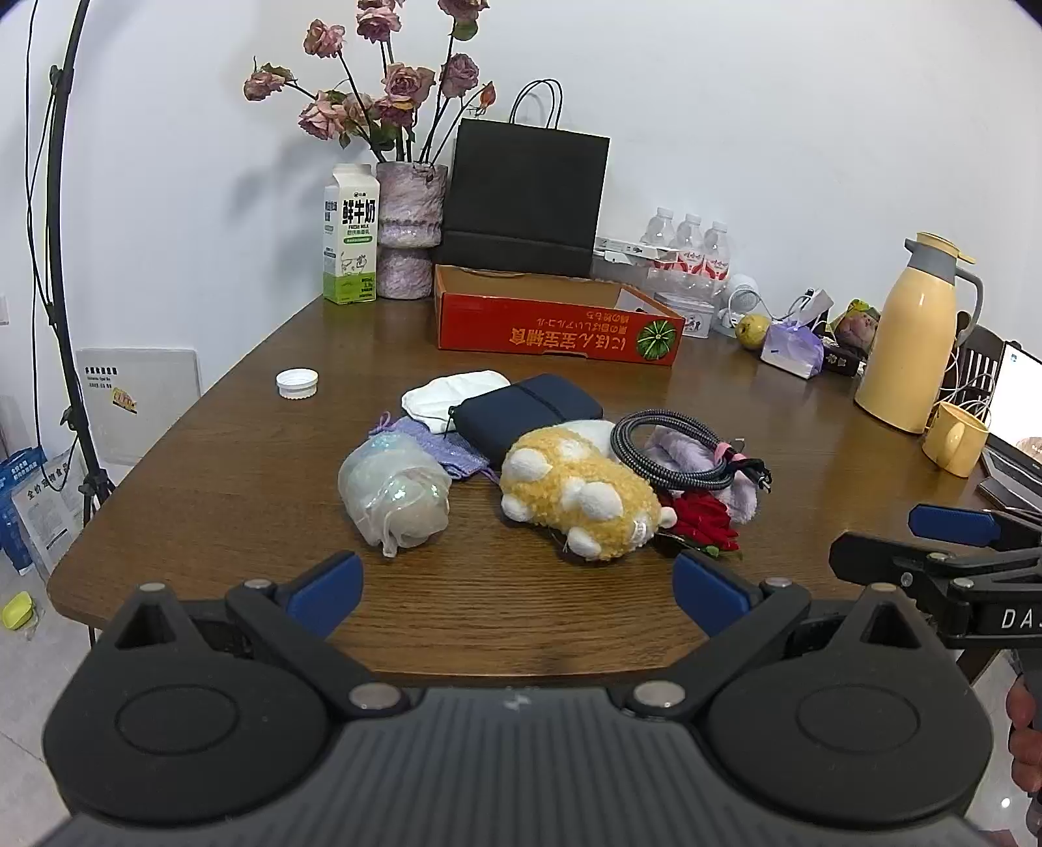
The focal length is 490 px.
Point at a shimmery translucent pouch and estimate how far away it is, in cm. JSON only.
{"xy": [394, 489], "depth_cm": 24.9}
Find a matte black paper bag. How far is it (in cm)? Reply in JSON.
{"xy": [521, 196], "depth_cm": 75.3}
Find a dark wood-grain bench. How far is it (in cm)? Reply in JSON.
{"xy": [215, 457], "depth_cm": 32.9}
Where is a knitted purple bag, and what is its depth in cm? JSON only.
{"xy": [450, 447], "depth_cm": 37.6}
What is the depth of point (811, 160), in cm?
82.4
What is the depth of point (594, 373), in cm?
59.5
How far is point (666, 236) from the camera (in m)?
0.89
